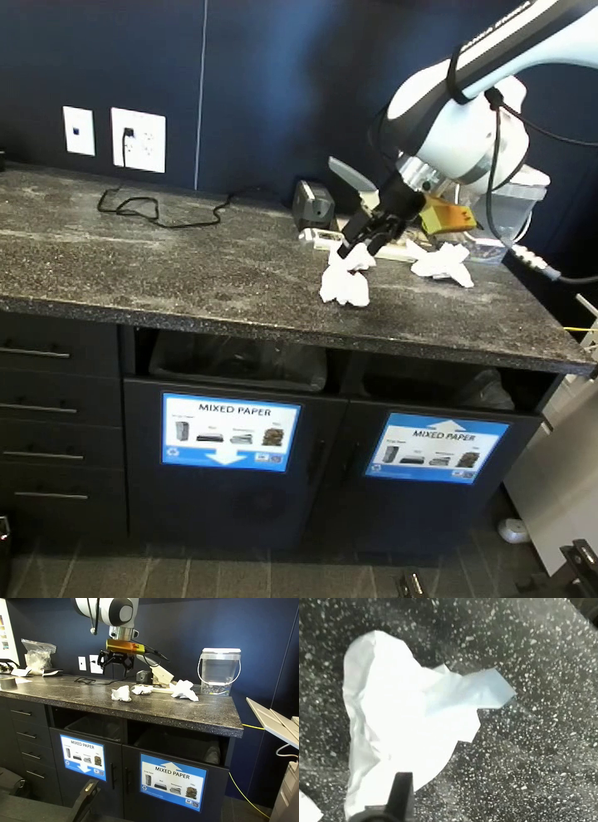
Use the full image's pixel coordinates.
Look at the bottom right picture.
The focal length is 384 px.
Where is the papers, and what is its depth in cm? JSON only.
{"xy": [401, 722], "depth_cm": 23.1}
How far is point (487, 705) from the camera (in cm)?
21.1
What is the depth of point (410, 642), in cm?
25.0
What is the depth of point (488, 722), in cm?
30.1
